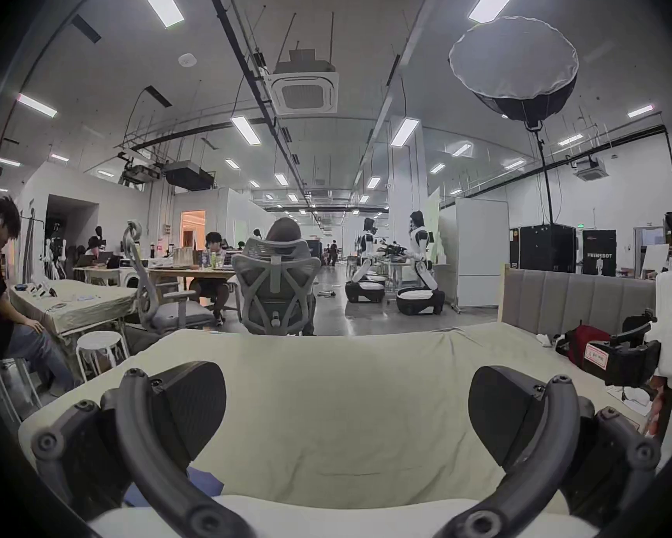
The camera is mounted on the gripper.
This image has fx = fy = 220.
Query: Looking at this photo, what's the depth of the point at (422, 165)?
Result: 5.63 meters
Query: How far away from the viewer does the point at (338, 303) sit?
Result: 3.93 meters
Query: How far are the point at (422, 165) and the point at (455, 156) from each other?
Result: 1.94 meters
Query: What depth does the camera see the point at (180, 197) at?
Result: 6.13 meters
Query: How far is the point at (338, 303) located from the point at (180, 197)?
Result: 6.56 meters
